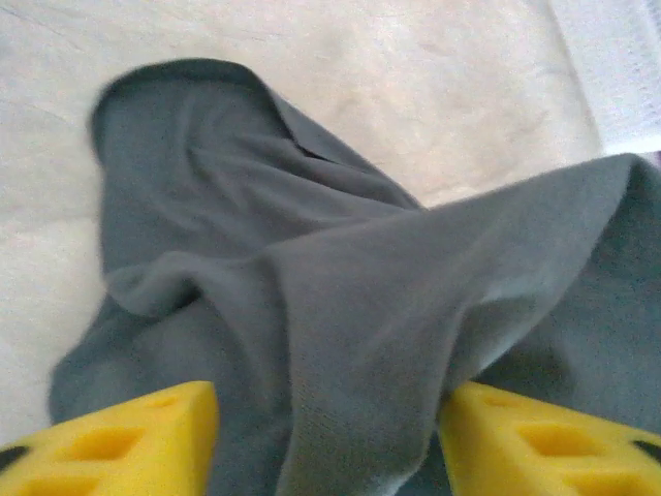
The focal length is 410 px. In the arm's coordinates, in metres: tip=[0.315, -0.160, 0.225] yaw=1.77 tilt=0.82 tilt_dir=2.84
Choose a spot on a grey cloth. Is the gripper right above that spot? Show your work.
Grey cloth: at (544, 253)
Spot straight below the gripper: (328, 402)
Error right in the image ≈ 0.035 m
Error up in the image ≈ 0.032 m
Image right, in the arm's axes = (cos(yaw), sin(yaw)) = (cos(1.77), sin(1.77)) = (-0.198, 0.980)
Image up, in the arm's axes = (-sin(yaw), cos(yaw)) = (-0.980, -0.198)
Move = error right * image right + error up * image up = 0.035 * (-0.198, 0.980) + 0.032 * (-0.980, -0.198) = (-0.038, 0.028) m
New position = tip + move = (0.315, -0.160) + (-0.038, 0.028) = (0.277, -0.132) m
Distance to move = sqrt((-0.038)^2 + 0.028^2) = 0.047 m
Lined up (within 0.02 m)? 0.047 >= 0.02, so no
